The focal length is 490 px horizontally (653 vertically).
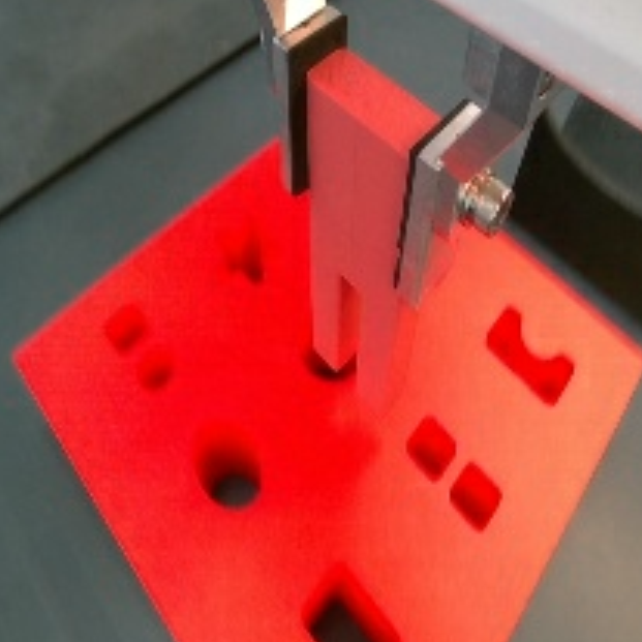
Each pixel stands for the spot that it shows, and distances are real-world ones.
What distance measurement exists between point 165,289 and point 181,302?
1.1 cm

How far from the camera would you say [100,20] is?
368mm

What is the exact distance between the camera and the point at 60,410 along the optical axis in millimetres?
226

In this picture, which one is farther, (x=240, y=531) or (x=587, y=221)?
(x=587, y=221)

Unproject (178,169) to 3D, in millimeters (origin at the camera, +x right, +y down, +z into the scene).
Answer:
(-109, -87, 372)

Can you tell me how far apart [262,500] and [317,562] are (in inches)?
1.22

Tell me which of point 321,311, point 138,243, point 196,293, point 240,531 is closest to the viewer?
point 321,311

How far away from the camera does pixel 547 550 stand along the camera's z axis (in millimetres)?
202

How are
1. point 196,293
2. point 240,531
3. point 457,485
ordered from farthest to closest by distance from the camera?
point 196,293
point 457,485
point 240,531

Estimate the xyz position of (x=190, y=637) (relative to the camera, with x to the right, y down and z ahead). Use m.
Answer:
(-0.050, 0.091, 0.186)

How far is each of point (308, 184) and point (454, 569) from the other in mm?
132

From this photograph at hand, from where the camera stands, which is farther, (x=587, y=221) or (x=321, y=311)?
(x=587, y=221)

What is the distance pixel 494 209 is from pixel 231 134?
1.054ft

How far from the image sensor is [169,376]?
0.251 meters

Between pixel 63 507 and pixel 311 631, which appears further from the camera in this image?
pixel 63 507

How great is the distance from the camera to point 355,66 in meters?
0.129

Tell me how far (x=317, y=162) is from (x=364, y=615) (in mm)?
152

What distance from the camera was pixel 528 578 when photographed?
0.197m

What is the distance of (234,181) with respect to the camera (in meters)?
0.293

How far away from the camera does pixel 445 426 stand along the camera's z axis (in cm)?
22.6

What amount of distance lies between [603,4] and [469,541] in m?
0.176

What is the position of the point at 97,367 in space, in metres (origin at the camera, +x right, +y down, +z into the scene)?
(-0.108, 0.017, 0.236)

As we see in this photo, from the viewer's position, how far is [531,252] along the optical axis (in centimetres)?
34.6
